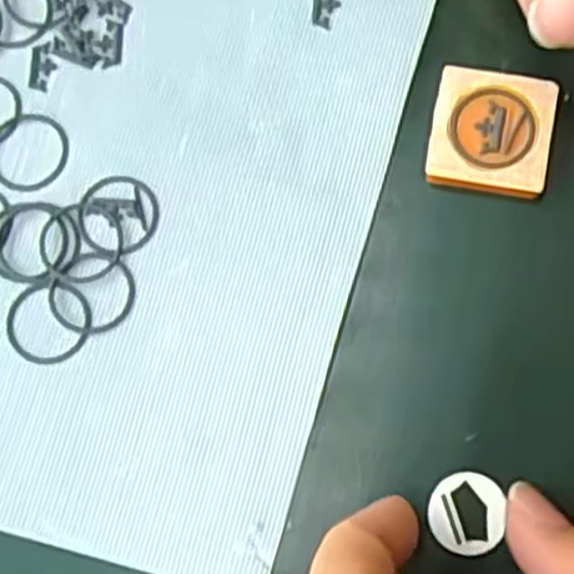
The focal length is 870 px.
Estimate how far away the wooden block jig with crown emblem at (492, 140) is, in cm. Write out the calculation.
Opposite edges: (431, 122), (551, 141)
Real size: about 3.0 cm
Size in the image = sqrt((551 - 431)^2 + (141 - 122)^2) = 121 px
Distance from the camera = focal length * real size / size in the image = 870 * 3.0 / 121 = 21.6 cm
